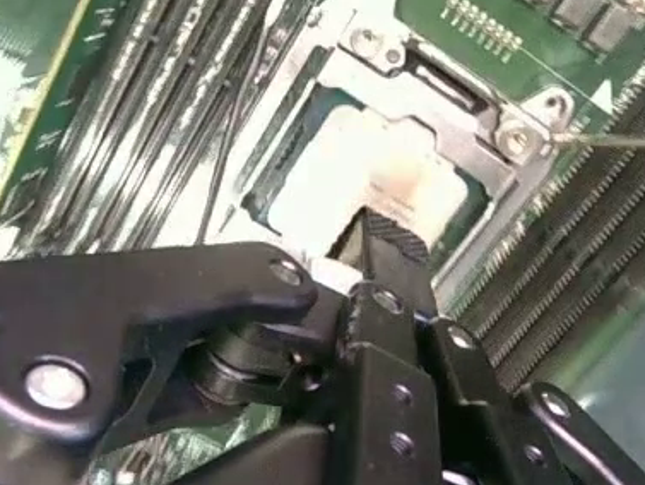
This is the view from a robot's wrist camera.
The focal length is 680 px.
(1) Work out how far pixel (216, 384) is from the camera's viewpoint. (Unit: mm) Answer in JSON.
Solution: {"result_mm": 110}
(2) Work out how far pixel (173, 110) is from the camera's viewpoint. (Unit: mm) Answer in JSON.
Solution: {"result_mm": 182}
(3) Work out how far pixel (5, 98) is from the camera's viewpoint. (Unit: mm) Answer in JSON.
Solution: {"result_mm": 184}
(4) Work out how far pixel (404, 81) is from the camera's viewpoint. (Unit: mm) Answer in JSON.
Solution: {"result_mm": 175}
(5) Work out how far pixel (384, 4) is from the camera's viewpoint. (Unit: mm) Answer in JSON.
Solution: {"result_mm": 172}
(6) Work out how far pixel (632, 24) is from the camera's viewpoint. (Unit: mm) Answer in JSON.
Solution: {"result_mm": 174}
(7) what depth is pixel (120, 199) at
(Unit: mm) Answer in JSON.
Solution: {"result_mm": 191}
